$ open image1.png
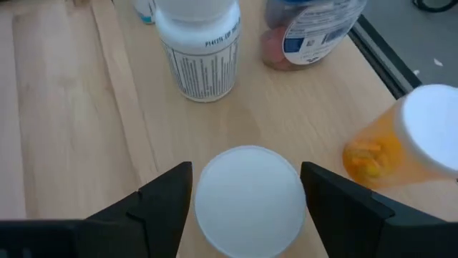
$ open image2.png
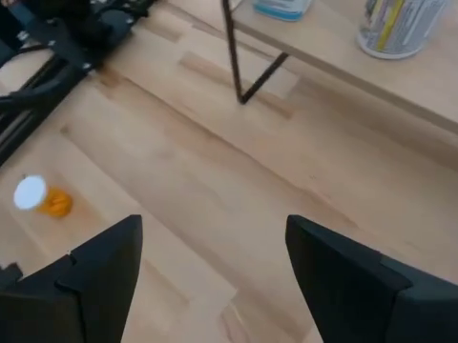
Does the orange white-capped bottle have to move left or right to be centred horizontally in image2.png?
right
